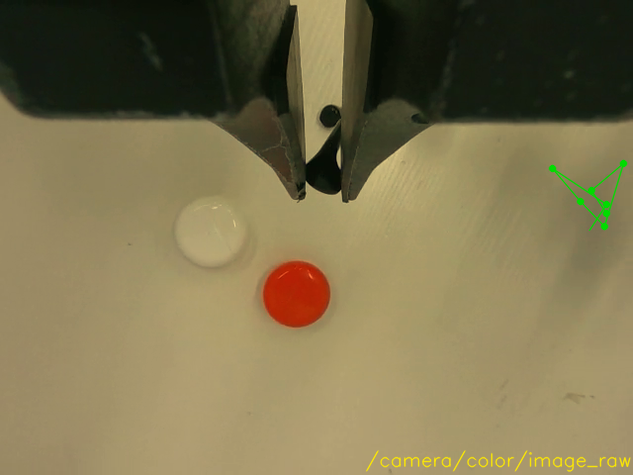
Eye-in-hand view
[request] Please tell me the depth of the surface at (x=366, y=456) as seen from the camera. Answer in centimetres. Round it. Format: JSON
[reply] {"value_cm": 32}
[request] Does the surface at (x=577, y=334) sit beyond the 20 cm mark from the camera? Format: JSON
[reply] {"value": true}
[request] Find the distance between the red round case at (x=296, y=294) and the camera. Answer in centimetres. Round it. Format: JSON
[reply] {"value_cm": 28}
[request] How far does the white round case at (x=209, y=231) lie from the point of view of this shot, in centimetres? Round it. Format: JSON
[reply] {"value_cm": 26}
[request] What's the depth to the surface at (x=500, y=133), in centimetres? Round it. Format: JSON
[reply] {"value_cm": 29}
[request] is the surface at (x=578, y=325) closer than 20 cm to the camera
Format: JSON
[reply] {"value": false}
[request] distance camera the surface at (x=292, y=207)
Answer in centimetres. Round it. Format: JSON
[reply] {"value_cm": 28}
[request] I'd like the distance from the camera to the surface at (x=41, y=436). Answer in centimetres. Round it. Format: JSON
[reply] {"value_cm": 29}
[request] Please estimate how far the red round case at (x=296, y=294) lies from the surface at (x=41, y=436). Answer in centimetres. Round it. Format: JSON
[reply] {"value_cm": 22}
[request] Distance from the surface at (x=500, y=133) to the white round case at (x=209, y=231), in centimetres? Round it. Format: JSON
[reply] {"value_cm": 23}
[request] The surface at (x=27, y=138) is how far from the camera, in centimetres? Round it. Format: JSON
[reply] {"value_cm": 26}
